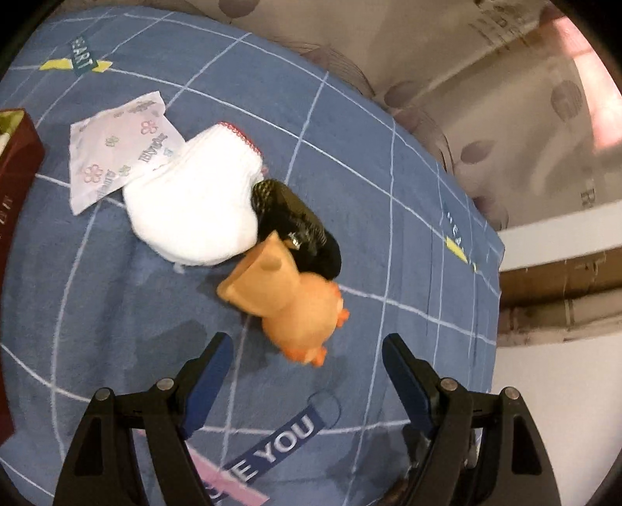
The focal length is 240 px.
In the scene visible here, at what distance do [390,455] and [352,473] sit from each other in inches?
2.26

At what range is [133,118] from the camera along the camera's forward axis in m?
0.113

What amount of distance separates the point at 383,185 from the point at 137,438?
0.326 meters

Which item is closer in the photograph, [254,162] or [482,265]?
[254,162]

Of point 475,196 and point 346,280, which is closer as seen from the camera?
point 346,280

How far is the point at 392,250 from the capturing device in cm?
24.6

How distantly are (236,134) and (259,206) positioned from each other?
5.1 cm

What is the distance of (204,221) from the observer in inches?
4.85

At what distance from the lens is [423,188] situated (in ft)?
1.046

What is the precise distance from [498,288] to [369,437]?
1.825ft

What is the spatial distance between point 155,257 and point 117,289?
3.2 centimetres

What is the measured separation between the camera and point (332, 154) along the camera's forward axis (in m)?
0.231

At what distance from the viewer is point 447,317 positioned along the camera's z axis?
29.1 centimetres

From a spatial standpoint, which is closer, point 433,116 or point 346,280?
point 346,280

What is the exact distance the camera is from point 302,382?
0.525 ft

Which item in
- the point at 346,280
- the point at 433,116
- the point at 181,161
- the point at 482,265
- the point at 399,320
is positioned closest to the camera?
the point at 181,161

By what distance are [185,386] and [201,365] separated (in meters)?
0.013

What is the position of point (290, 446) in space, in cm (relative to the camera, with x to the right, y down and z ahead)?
(-1.5, 14.8, 14.0)

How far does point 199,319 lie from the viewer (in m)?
0.134

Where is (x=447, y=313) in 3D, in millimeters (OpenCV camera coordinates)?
(193, 82, 292)

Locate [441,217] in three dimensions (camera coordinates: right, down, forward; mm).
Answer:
(204, -59, 334)

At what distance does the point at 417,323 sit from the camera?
0.247m

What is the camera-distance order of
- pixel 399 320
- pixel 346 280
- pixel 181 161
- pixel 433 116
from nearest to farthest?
pixel 181 161, pixel 346 280, pixel 399 320, pixel 433 116
